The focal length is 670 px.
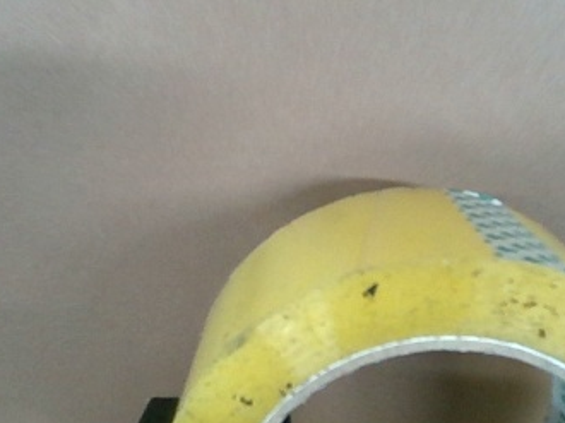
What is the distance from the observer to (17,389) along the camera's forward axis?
0.672 ft

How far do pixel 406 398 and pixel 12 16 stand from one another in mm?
156

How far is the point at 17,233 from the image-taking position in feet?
0.633

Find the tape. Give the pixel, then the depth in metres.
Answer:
(456, 309), 0.118 metres

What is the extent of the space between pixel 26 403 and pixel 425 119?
0.488 feet

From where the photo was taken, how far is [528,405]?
0.195 meters

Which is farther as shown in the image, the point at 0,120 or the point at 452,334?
the point at 0,120

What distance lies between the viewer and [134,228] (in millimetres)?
190

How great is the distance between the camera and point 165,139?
7.24 inches

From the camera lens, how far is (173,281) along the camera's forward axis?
194 mm

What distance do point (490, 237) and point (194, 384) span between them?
6.4 cm

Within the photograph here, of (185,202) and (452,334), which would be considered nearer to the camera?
(452,334)

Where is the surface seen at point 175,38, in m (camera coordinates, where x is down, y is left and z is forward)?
(-0.046, 0.029, 0.177)

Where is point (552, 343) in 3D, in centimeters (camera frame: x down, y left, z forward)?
(2.3, -4.7, 11.8)

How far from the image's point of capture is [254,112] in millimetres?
181

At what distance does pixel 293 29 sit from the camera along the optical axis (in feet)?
0.575

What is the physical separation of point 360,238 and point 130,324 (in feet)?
0.298
